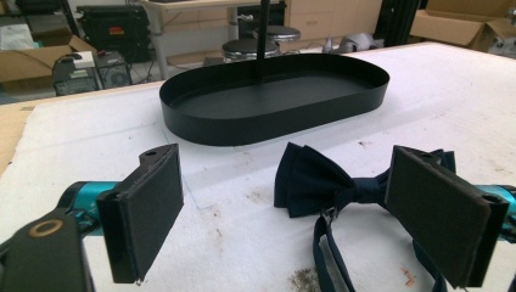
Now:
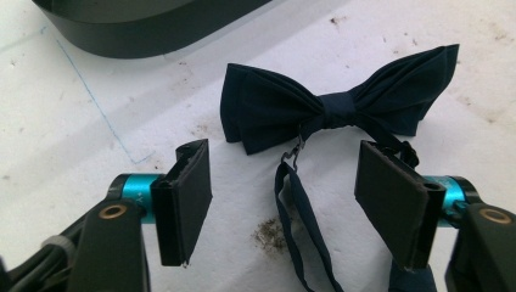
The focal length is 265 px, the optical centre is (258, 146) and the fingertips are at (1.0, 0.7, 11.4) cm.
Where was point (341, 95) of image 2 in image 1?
[368, 179]
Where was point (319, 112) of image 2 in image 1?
[351, 185]
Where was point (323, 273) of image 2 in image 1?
out of view
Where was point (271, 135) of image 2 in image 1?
[312, 204]
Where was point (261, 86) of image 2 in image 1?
[310, 160]
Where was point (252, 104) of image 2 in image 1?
[301, 173]
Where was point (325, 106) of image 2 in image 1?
[356, 182]
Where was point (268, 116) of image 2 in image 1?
[311, 184]
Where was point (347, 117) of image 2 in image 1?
[373, 193]
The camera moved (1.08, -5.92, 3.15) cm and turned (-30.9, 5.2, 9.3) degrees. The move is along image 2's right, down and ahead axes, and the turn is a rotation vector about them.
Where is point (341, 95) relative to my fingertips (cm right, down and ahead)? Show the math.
Match in image 1: (368, 179)
Lens distortion: small
With the camera's turn undone = (368, 179) rotated by (30.9, -5.2, -9.3) degrees = (342, 13)
Disparity in y = 13 − 95 = -82 px
Pixels from centre = 13 − 146 = -133 px
Depth = (focal length × move down − pixels from centre × move ahead) / disparity = (265 × (-5.92) − (-133) × 3.15) / (-82) = (-1568.8 − (-418.95)) / (-82) = -1149.85 / (-82) = 14.0 cm
Right of the camera = (x − centre x) × depth / focal length = (341 − 258) × 14.0 / 265 = 4.4 cm
Down from the camera = (y − centre y) × depth / focal length = (95 − 146) × 14.0 / 265 = -2.7 cm
Offset = (right, down, depth) − fingertips = (4.4, -2.7, 14.0) − (1.0, 0.7, 11.4) = (3.4, -3.4, 2.6) cm
Between the fingers? no
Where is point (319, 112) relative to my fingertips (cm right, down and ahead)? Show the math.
Match in image 1: (351, 185)
Lens distortion: small
With the camera's turn undone = (351, 185) rotated by (30.9, -5.2, -9.3) degrees = (324, 22)
Disparity in y = 22 − 112 = -90 px
Pixels from centre = 22 − 146 = -124 px
Depth = (focal length × move down − pixels from centre × move ahead) / disparity = (265 × (-5.92) − (-124) × 3.15) / (-90) = (-1568.8 − (-390.6)) / (-90) = -1178.2 / (-90) = 13.1 cm
Right of the camera = (x − centre x) × depth / focal length = (319 − 258) × 13.1 / 265 = 3.0 cm
Down from the camera = (y − centre y) × depth / focal length = (112 − 146) × 13.1 / 265 = -1.7 cm
Offset = (right, down, depth) − fingertips = (3.0, -1.7, 13.1) − (1.0, 0.7, 11.4) = (2.0, -2.4, 1.7) cm
Between the fingers? no
